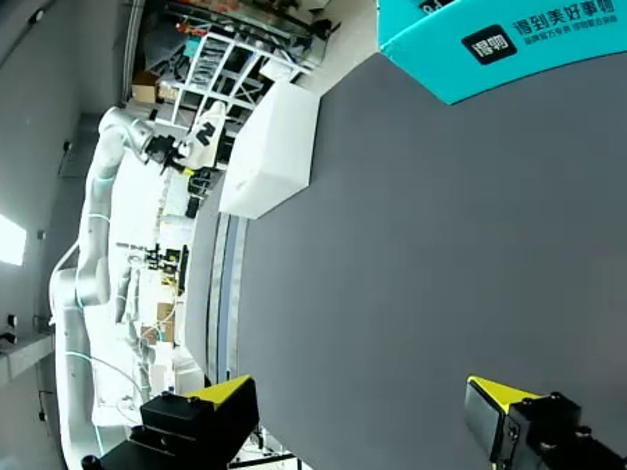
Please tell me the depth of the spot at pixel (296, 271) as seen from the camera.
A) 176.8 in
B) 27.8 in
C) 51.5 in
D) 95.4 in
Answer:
B) 27.8 in
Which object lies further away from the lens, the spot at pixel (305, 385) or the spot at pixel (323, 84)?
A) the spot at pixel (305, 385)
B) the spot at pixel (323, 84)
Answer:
B) the spot at pixel (323, 84)
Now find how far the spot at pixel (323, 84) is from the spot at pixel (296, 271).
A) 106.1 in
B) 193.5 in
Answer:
A) 106.1 in
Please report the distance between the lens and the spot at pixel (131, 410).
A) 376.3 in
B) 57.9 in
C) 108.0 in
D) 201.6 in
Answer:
B) 57.9 in
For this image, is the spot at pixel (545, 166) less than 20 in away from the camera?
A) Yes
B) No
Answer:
A) Yes
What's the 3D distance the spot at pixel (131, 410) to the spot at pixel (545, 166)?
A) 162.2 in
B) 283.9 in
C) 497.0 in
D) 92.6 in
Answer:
D) 92.6 in
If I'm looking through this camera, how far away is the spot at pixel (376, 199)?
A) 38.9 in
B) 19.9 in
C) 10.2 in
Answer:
B) 19.9 in
